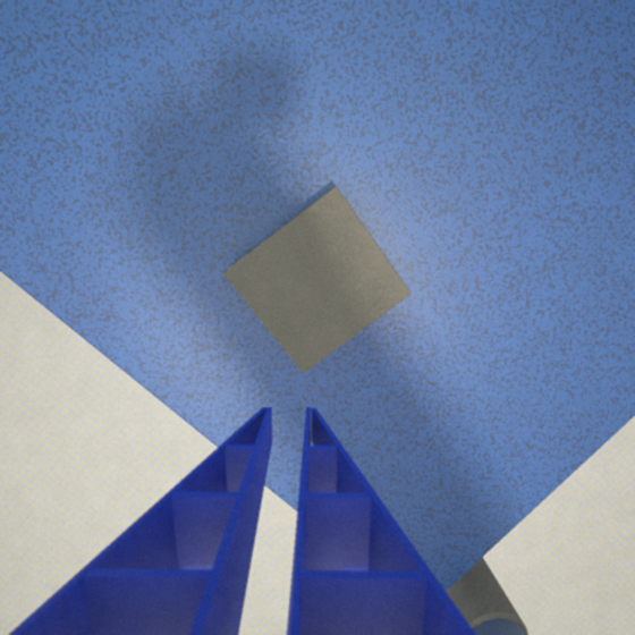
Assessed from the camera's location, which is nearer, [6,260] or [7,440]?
[6,260]

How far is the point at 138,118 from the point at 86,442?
39.34 inches

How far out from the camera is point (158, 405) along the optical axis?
111.1 centimetres

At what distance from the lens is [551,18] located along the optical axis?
0.408 metres

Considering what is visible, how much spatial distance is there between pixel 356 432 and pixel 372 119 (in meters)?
0.334

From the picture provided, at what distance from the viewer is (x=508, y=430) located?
1.590ft

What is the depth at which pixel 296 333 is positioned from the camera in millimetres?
402

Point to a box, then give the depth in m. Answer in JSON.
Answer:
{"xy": [318, 280], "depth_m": 0.395}

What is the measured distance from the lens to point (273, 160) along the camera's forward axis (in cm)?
41.3

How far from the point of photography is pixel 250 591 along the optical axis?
1.233 meters

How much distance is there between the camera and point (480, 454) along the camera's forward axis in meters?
0.488

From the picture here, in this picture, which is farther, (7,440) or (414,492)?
(7,440)

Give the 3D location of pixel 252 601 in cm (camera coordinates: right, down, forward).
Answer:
(-19.5, 85.1, 123.9)

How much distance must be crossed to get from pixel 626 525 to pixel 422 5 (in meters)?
1.555

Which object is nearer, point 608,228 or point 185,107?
point 185,107

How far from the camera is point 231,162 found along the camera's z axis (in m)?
0.411

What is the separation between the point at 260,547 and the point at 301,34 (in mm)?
1253

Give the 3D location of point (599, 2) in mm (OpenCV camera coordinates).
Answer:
(278, -310, 408)
